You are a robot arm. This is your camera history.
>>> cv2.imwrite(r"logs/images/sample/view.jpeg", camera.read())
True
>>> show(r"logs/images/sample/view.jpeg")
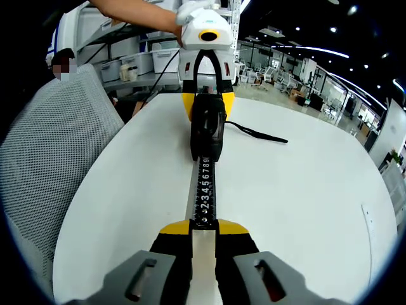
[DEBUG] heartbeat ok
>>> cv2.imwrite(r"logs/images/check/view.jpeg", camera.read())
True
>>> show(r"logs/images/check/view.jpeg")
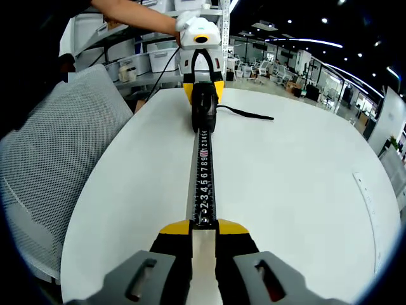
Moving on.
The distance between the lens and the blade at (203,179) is 157 mm.
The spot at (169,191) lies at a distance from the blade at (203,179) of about 48 mm.
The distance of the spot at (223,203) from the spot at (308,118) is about 447 mm.
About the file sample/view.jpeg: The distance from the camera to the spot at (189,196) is 161 mm.
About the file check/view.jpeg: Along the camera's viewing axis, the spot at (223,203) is 157 mm out.
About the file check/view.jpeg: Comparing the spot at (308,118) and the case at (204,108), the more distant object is the spot at (308,118).
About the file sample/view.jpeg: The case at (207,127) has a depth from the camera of 171 mm.
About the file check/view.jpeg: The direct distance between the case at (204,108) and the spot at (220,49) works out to 158 mm.
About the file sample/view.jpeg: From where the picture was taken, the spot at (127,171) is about 181 mm away.
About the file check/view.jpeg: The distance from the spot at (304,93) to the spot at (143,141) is 4923 mm.
